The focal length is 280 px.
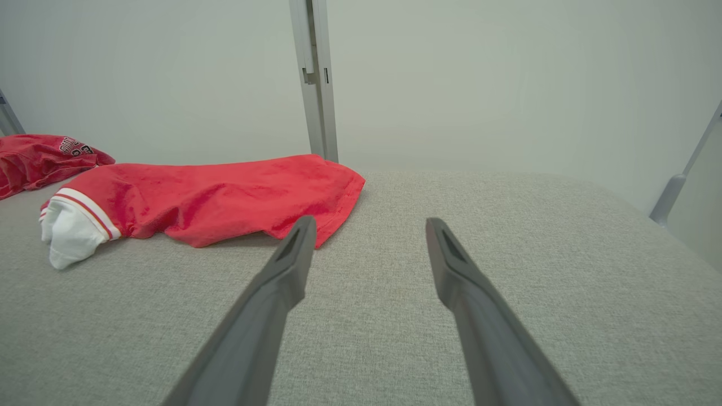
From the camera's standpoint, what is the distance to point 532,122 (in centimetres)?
69.0

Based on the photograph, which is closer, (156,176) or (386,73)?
(156,176)

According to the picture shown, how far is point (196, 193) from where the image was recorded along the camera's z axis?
308mm

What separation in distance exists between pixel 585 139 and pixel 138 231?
3.058 ft

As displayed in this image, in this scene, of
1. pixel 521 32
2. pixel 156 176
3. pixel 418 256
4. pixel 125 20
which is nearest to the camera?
pixel 418 256

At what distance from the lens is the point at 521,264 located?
10.37 inches

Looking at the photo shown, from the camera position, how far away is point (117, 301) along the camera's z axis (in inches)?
9.47

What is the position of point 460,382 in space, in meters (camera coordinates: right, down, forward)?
(0.065, 0.118, 0.179)

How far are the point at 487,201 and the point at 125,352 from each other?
400mm

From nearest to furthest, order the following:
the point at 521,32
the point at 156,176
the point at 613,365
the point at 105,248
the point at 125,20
the point at 613,365 < the point at 105,248 < the point at 156,176 < the point at 521,32 < the point at 125,20

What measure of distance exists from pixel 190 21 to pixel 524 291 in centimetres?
85.9

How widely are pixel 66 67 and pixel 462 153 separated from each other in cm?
113.2

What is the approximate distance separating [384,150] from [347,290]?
1.892 ft

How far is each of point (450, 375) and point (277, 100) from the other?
0.723 meters

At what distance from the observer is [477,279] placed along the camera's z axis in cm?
7.6

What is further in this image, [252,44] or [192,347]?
[252,44]

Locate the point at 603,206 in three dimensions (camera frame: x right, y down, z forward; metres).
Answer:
(0.322, 0.006, 0.361)

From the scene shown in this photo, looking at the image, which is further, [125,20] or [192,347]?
[125,20]

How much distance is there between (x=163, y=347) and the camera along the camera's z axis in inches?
8.09

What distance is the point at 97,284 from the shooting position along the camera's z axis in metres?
0.258

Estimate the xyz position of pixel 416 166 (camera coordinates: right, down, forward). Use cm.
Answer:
(15.6, -10.1, 77.8)

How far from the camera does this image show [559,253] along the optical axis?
0.907 ft

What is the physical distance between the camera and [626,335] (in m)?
0.200
